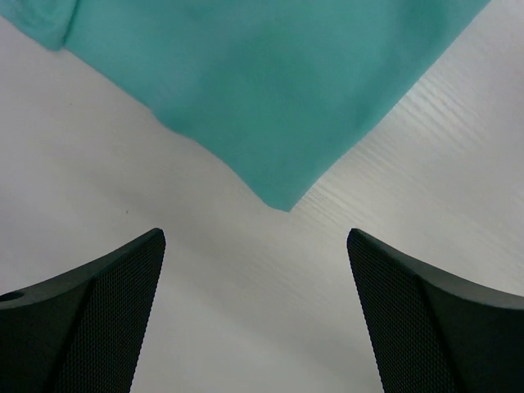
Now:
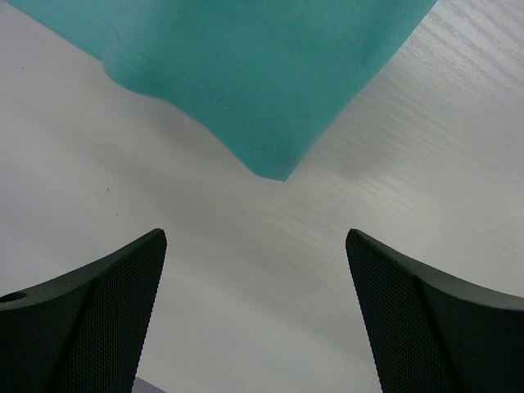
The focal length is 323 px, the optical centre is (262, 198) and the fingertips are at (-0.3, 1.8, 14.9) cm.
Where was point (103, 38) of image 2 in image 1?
[154, 89]
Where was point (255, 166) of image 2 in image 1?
[266, 197]
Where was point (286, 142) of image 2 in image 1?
[293, 179]
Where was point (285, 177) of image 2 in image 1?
[289, 208]
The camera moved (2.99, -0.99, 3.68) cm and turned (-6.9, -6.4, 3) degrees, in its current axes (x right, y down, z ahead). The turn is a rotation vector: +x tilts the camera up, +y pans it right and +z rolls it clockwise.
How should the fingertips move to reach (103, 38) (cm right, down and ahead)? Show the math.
Match in image 1: (154, 89)
Lens distortion: small
Without the rotation = (154, 89) rotated by (6.9, 6.4, -3) degrees = (182, 53)
Shift in x = 182 - 103 = 79 px
Pixels from centre = 182 - 262 = -80 px
Depth = (focal length * move right - pixels from centre * move ahead) / shift = (323 * 2.99 - (-80) * 3.68) / 79 = (965.77 - (-294.4)) / 79 = 1260.17 / 79 = 16.0 cm
Right of the camera ~ -8.1 cm
Down from the camera ~ -8.1 cm
From the fingertips = (right, down, depth) - fingertips = (-8.1, -8.1, 16.0) - (-0.3, 1.8, 14.9) = (-7.8, -9.9, 1.1) cm
Between the fingers? no
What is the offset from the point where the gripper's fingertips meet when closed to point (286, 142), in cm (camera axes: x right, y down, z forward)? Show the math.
Match in image 1: (293, 179)
Lens distortion: small
Without the rotation = (293, 179) rotated by (6.9, 6.4, -3) degrees = (329, 136)
Shift in x = 329 - 286 = 43 px
Pixels from centre = 329 - 262 = 67 px
Depth = (focal length * move right - pixels from centre * move ahead) / shift = (323 * 2.99 - 67 * 3.68) / 43 = (965.77 - 246.56) / 43 = 719.21 / 43 = 16.7 cm
Right of the camera = (x - centre x) * depth / focal length = (286 - 262) * 16.7 / 323 = 1.2 cm
Down from the camera = (y - centre y) * depth / focal length = (142 - 198) * 16.7 / 323 = -2.9 cm
From the fingertips = (right, down, depth) - fingertips = (1.2, -2.9, 16.7) - (-0.3, 1.8, 14.9) = (1.5, -4.7, 1.8) cm
Between the fingers? no
